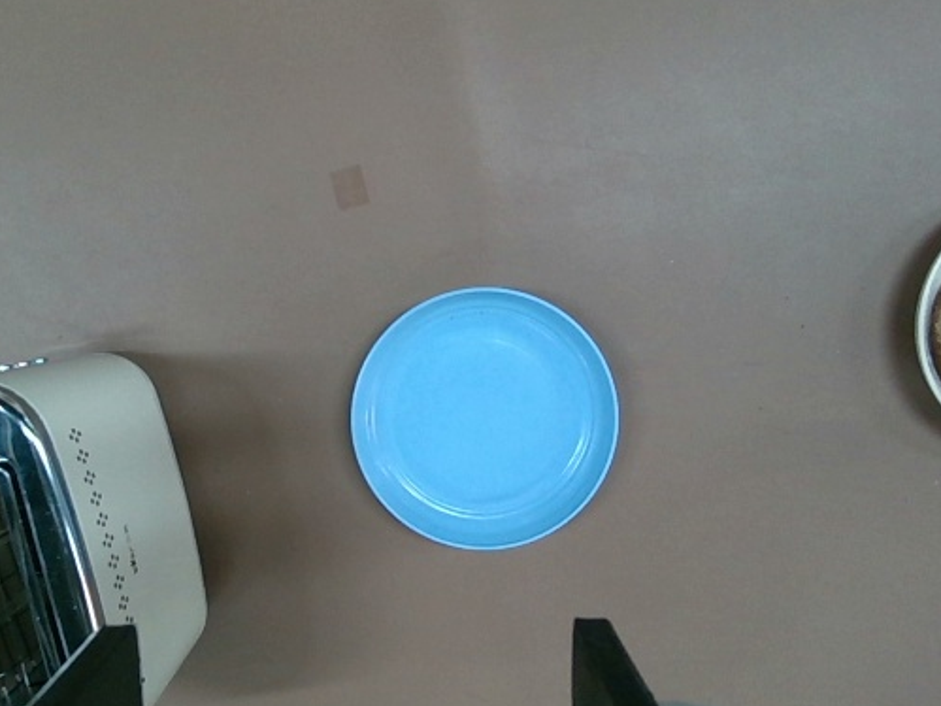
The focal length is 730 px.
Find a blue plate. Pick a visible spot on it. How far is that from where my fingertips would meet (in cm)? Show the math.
Where the fingertips would meet: at (361, 637), depth ≈ 16.4 cm
Blue plate: at (483, 401), depth ≈ 55.8 cm
Ahead = object depth - fingertip depth = 55.8 - 16.4 = 39.4 cm
Right of the fingertips ≈ 6.8 cm
Down from the fingertips ≈ -3.2 cm
Distance = √(ahead² + right² + down²) = √(39.4² + 6.8² + (-3.2)²) = 40.1 cm
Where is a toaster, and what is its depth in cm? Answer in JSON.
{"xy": [34, 467], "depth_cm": 39.5}
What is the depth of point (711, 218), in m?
0.55
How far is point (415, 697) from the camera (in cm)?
59.4
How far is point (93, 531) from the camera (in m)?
0.42
